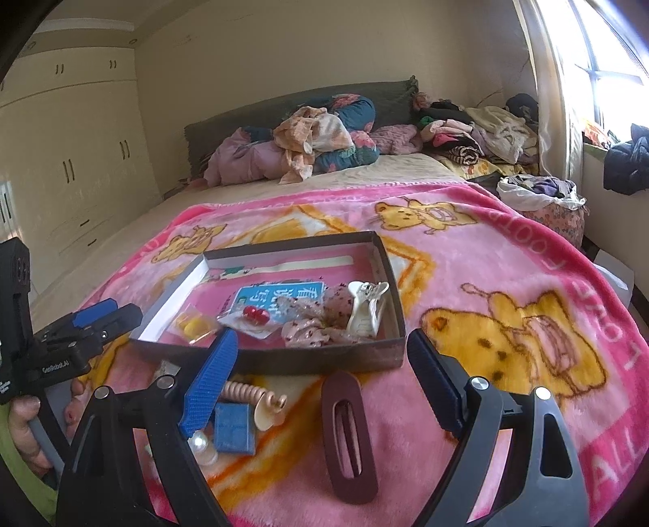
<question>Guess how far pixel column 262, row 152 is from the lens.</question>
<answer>121.3 cm, roughly.</answer>
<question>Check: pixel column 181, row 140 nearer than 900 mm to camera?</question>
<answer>no</answer>
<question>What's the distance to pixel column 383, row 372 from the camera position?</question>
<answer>Close to 19.9 cm.</answer>
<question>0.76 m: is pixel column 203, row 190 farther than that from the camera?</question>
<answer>yes</answer>
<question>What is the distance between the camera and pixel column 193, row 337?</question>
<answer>About 25.1 cm.</answer>
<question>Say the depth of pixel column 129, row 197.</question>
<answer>202.8 cm.</answer>
